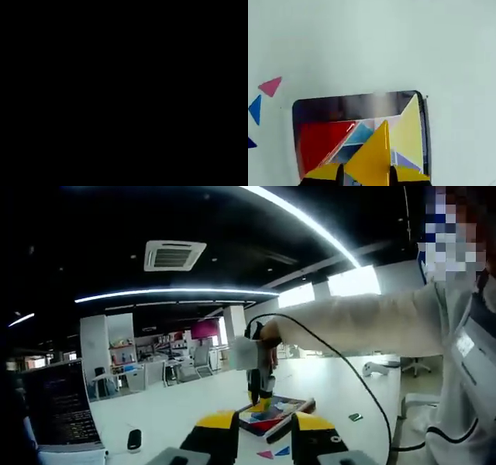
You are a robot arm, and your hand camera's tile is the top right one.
- depth reading for the spot at (393,69): 188 mm
- the pattern sheet near (342,109) z distance from camera: 151 mm
- depth at the pink triangle near (270,85): 156 mm
- camera-to-spot at (262,33) distance: 163 mm
- the pale yellow triangle near (410,132) camera depth: 159 mm
- depth to the spot at (372,126): 153 mm
- nearer the camera, the spot at (266,37) or the orange-yellow triangle near (374,158): The orange-yellow triangle near (374,158)
